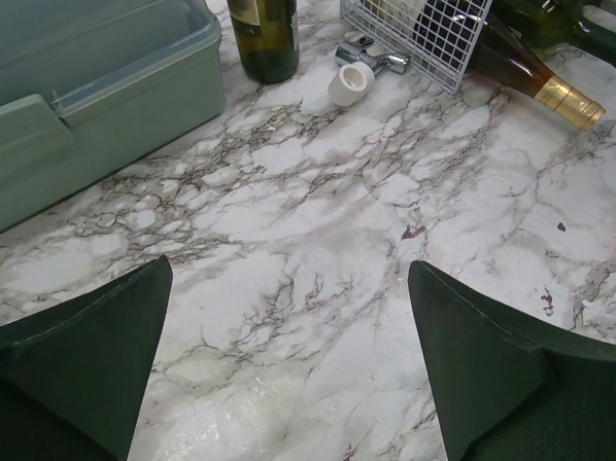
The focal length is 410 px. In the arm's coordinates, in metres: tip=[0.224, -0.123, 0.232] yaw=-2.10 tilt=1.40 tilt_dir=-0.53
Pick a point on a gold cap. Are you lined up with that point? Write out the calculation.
Gold cap: at (570, 103)
Where the gripper would land, going straight down: (309, 372)
Error right in the picture ~ 0.273 m
Error up in the picture ~ 0.251 m
Picture right, in the arm's axes = (cos(yaw), sin(yaw)) = (cos(-2.10), sin(-2.10)) = (-0.505, -0.863)
Picture up, in the arm's axes = (-sin(yaw), cos(yaw)) = (0.863, -0.505)
Move = error right * picture right + error up * picture up = 0.273 * (-0.505, -0.863) + 0.251 * (0.863, -0.505) = (0.079, -0.362) m
Goal = tip + move = (0.224, -0.123) + (0.079, -0.362) = (0.303, -0.485) m
Distance to move = sqrt(0.079**2 + (-0.362)**2) = 0.371 m
Lined up (within 0.02 m)? 0.371 >= 0.02, so no
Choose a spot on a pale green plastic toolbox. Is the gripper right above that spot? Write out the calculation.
Pale green plastic toolbox: at (99, 69)
Where the gripper would land, going straight down: (309, 372)
Error right in the picture ~ -0.175 m
Error up in the picture ~ 0.229 m
Picture right, in the arm's axes = (cos(yaw), sin(yaw)) = (cos(-2.10), sin(-2.10)) = (-0.505, -0.863)
Picture up, in the arm's axes = (-sin(yaw), cos(yaw)) = (0.863, -0.505)
Move = error right * picture right + error up * picture up = -0.175 * (-0.505, -0.863) + 0.229 * (0.863, -0.505) = (0.286, 0.035) m
Goal = tip + move = (0.224, -0.123) + (0.286, 0.035) = (0.510, -0.088) m
Distance to move = sqrt(0.286**2 + 0.035**2) = 0.288 m
Lined up (within 0.02 m)? 0.288 >= 0.02, so no
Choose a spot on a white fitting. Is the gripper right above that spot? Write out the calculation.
White fitting: at (352, 82)
Where the gripper would land, going straight down: (309, 372)
Error right in the picture ~ 0.052 m
Error up in the picture ~ 0.296 m
Picture right, in the arm's axes = (cos(yaw), sin(yaw)) = (cos(-2.10), sin(-2.10)) = (-0.505, -0.863)
Picture up, in the arm's axes = (-sin(yaw), cos(yaw)) = (0.863, -0.505)
Move = error right * picture right + error up * picture up = 0.052 * (-0.505, -0.863) + 0.296 * (0.863, -0.505) = (0.229, -0.194) m
Goal = tip + move = (0.224, -0.123) + (0.229, -0.194) = (0.453, -0.317) m
Distance to move = sqrt(0.229**2 + (-0.194)**2) = 0.300 m
Lined up (within 0.02 m)? 0.300 >= 0.02, so no
